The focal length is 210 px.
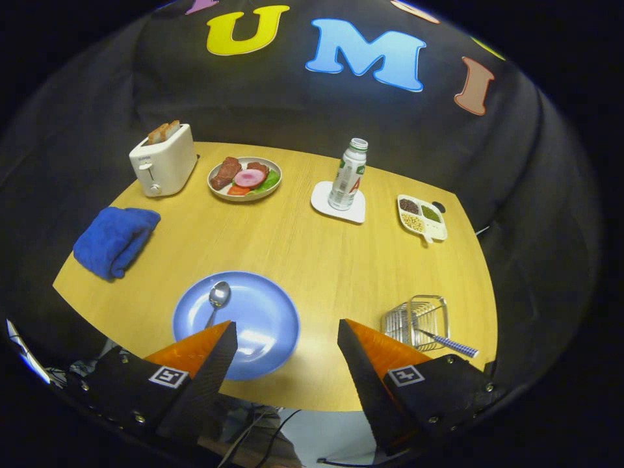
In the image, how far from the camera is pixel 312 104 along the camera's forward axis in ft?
1.81

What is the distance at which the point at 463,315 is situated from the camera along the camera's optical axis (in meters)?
0.35

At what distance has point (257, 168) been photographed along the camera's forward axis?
0.56 metres

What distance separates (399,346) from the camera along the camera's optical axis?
3.92 inches

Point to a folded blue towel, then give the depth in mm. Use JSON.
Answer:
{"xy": [116, 240], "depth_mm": 280}

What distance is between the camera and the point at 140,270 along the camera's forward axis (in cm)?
32.2

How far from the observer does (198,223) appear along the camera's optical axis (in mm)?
434

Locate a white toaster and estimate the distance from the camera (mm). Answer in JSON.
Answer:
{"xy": [164, 161], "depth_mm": 390}

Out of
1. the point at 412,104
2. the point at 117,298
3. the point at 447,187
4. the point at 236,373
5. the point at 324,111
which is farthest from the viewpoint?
the point at 447,187

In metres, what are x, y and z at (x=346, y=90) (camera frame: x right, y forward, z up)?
(0.116, 0.483, 0.486)

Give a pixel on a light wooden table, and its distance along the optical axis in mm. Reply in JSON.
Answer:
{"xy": [312, 260], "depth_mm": 421}

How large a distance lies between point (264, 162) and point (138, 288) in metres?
0.51

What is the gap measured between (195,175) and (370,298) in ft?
2.01

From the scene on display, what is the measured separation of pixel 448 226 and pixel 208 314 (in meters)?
0.66

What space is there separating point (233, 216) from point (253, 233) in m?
0.08

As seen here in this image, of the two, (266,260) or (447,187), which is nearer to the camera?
(266,260)

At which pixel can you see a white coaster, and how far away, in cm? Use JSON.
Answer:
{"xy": [340, 214], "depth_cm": 51.7}

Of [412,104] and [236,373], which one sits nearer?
[236,373]

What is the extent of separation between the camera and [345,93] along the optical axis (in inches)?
19.54

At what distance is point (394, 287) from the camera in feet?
1.30

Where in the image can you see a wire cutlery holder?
[417,320]

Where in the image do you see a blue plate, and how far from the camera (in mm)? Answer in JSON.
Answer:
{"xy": [253, 325], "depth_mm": 300}

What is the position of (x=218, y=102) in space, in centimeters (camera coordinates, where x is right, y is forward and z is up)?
(-31.8, 56.9, 55.1)
